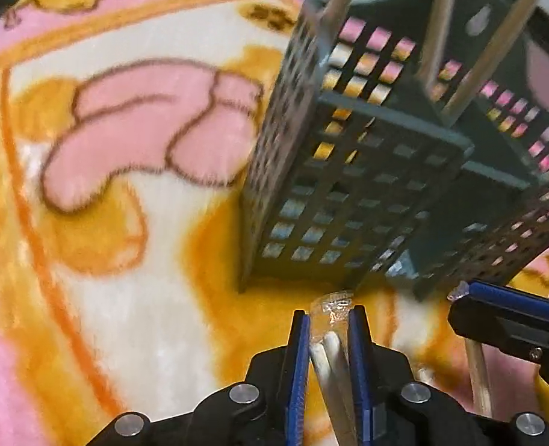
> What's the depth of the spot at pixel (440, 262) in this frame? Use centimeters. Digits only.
18.6
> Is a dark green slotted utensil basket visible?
yep
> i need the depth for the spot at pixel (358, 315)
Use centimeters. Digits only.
10.9
